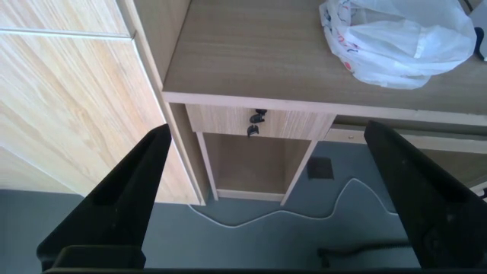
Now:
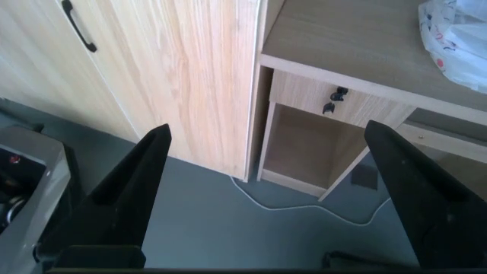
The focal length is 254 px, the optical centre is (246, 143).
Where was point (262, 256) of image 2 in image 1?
out of view
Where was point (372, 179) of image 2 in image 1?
[327, 169]
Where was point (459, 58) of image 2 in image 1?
[364, 59]
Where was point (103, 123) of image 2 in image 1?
[26, 183]
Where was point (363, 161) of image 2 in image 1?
[314, 156]
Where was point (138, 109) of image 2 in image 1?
[57, 165]
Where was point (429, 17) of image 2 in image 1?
[329, 18]
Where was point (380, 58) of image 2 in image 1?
[291, 69]
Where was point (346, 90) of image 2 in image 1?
[264, 111]
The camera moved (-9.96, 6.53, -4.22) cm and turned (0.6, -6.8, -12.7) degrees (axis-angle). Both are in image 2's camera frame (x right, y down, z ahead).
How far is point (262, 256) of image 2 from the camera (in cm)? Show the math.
Same point in image 1: out of view, so can't triangulate
Estimated depth ≈ 96.3 cm
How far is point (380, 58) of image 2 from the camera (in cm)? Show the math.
Same point in image 1: (291, 69)
Lens distortion: small
Without the rotation = (291, 69) rotated by (-0.6, 6.8, 12.7) degrees = (338, 85)
Parallax in x = 338 − 380 = -42 px
Pixels from centre = 338 − 246 = 92 px
Depth = (focal length × move right − pixels from centre × move ahead) / parallax = (254 × (-9.96) − 92 × (-4.22)) / (-42) = (-2529.84 − (-388.24)) / (-42) = -2141.6 / (-42) = 51.0 cm
